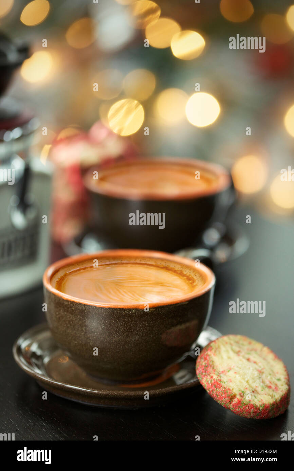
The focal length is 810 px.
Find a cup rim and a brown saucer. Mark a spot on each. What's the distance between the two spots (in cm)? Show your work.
Cup rim: pixel (128, 253), depth ~ 58.0 cm
Brown saucer: pixel (94, 391), depth ~ 49.4 cm
Difference in the image plane ~ 8.4 cm
Depth difference = 58.0 - 49.4 = 8.6 cm
Distance = sqrt(difference in the image plane**2 + depth difference**2) = sqrt(8.4**2 + 8.6**2) = 12.0 cm
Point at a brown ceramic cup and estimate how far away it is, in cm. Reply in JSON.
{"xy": [129, 322], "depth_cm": 49.4}
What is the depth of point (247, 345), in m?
0.526
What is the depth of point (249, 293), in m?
0.700
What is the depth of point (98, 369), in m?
0.512
